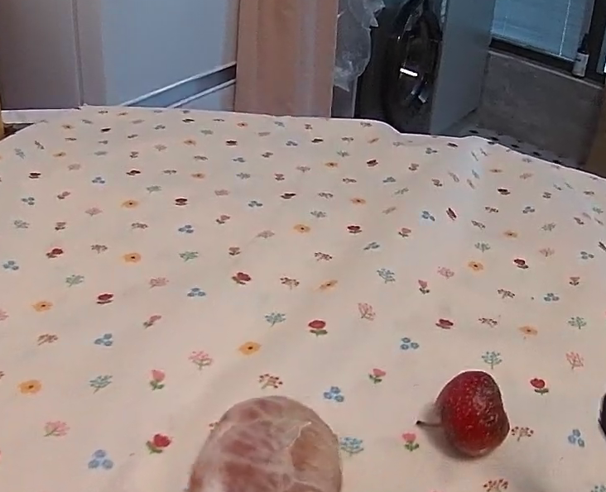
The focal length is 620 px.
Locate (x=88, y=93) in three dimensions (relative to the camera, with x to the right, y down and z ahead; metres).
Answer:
(-0.307, -0.236, 0.855)

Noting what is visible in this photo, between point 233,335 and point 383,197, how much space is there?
145mm

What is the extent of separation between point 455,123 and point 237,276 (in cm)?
239.3

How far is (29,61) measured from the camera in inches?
34.07

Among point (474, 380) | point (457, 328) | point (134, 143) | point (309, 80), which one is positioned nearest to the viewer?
point (474, 380)

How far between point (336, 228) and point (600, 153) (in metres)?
2.276

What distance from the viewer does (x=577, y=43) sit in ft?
8.031

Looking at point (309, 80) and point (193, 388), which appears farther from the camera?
point (309, 80)

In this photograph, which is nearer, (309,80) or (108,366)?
(108,366)

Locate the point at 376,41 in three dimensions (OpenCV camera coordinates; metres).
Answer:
(0.195, -0.542, 1.555)

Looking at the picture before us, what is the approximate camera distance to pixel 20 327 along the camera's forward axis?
0.726ft

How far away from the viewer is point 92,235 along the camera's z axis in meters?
0.281

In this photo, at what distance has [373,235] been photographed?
11.52 inches

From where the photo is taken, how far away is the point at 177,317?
22.8 cm

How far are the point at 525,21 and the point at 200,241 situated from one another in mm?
2696

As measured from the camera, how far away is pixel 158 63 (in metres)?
0.935

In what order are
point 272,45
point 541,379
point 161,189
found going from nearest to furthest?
point 541,379 → point 161,189 → point 272,45

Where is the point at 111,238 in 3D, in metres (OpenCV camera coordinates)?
(-0.089, -0.005, 0.280)

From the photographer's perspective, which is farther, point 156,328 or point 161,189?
point 161,189

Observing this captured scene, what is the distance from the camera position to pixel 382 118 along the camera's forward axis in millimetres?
1754

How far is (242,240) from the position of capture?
285 mm

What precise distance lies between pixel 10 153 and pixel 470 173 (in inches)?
10.75

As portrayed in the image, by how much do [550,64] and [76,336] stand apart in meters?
2.738
